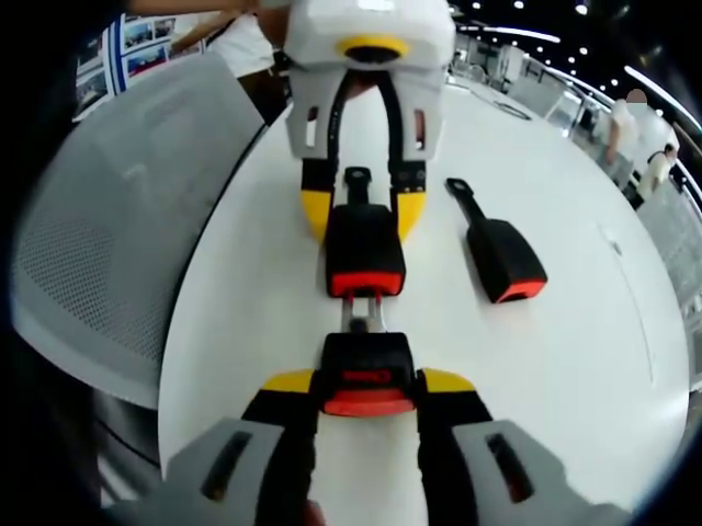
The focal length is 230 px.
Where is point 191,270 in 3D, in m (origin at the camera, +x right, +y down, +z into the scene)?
(-0.146, 0.001, 0.165)

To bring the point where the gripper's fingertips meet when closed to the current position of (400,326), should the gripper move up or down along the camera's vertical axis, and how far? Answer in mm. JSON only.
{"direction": "up", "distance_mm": 24}

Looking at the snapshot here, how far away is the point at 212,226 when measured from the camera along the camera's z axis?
194 millimetres

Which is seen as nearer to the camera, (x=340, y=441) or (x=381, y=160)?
(x=340, y=441)

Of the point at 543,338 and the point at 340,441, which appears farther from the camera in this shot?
the point at 543,338

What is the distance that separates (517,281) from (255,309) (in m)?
0.18

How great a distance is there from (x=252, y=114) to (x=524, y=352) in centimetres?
47.3

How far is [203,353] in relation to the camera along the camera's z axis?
12.8cm

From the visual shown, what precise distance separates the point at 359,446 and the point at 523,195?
333 millimetres

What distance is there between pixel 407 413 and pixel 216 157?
1.054ft

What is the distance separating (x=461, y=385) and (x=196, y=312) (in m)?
0.18

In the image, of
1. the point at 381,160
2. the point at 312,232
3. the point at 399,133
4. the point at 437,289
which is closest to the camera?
the point at 399,133

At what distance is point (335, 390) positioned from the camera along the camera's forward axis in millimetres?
102

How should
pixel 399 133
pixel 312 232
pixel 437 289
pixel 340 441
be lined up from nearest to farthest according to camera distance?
pixel 340 441
pixel 399 133
pixel 437 289
pixel 312 232

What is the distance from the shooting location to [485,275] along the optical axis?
0.16 meters

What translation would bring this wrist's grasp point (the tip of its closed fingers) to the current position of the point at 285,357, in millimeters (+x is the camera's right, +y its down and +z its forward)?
(-49, -6, 7)

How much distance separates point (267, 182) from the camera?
0.760 feet

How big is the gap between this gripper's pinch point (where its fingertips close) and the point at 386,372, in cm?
2.2

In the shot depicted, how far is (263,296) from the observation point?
0.16 m

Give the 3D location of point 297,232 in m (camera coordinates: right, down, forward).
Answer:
(-0.051, -0.030, 0.190)

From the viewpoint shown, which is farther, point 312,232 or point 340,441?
point 312,232

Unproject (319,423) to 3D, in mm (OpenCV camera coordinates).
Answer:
(-22, 89, 111)

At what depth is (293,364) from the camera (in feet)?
0.43

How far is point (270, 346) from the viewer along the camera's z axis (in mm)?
136

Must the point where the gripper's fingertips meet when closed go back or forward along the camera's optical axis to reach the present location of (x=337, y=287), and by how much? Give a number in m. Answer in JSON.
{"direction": "forward", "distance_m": 0.020}

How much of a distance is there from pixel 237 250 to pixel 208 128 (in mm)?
182

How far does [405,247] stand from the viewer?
184 millimetres
